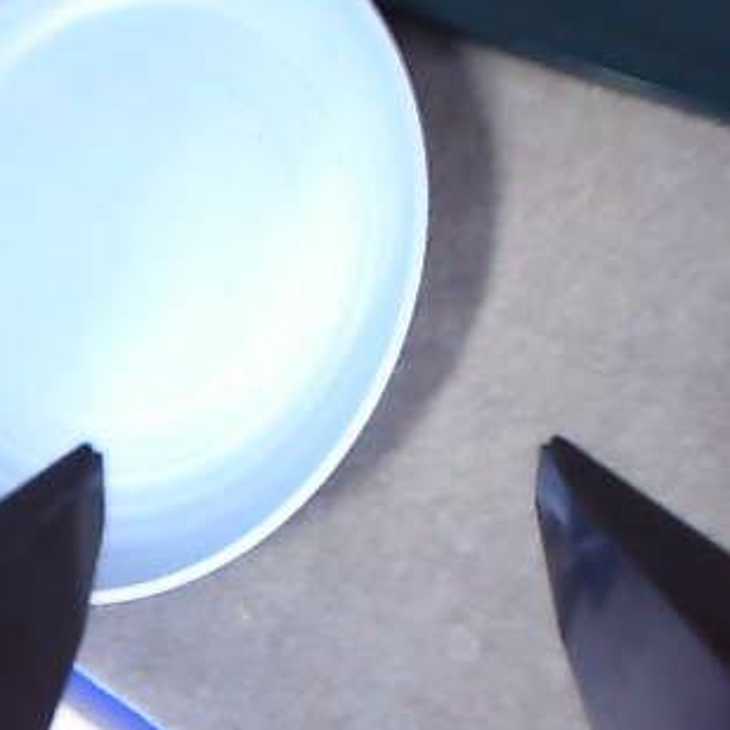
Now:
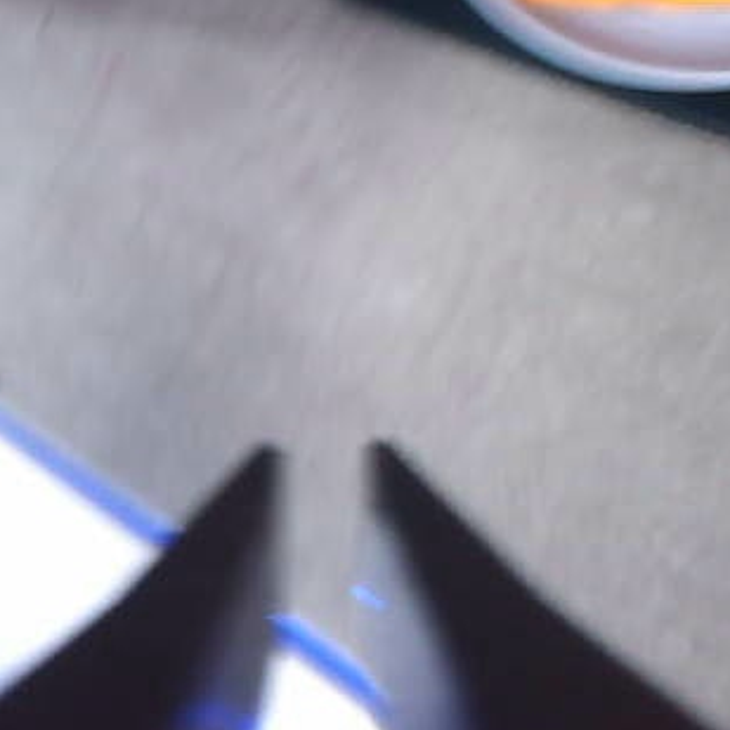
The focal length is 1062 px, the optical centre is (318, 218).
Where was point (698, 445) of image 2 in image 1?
[485, 409]
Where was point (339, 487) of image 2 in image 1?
hidden
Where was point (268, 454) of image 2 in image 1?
on the gripper
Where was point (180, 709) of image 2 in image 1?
on the gripper
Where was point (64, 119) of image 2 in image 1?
out of view
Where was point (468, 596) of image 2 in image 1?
on the gripper
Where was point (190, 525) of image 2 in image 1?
on the gripper
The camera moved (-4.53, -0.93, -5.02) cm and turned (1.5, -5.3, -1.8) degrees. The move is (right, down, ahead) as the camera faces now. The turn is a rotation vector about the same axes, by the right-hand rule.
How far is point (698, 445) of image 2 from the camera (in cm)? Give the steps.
Match in image 1: (485, 409)
Lens distortion: small
Corrected for the turn = (485, 409) rotated by (-1.5, 5.3, 1.8) degrees = (582, 449)
Parallax in x = 582 - 698 = -116 px
Pixels from centre = 582 - 318 = 264 px
Depth = (focal length * move right - pixels from centre * move ahead) / parallax = (1062 * (-4.53) - 264 * (-5.02)) / (-116) = (-4810.86 - (-1325.28)) / (-116) = -3485.58 / (-116) = 30.0 cm
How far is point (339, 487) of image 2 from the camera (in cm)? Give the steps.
Match in image 1: hidden, so can't triangulate
Estimated depth ≈ 35.3 cm
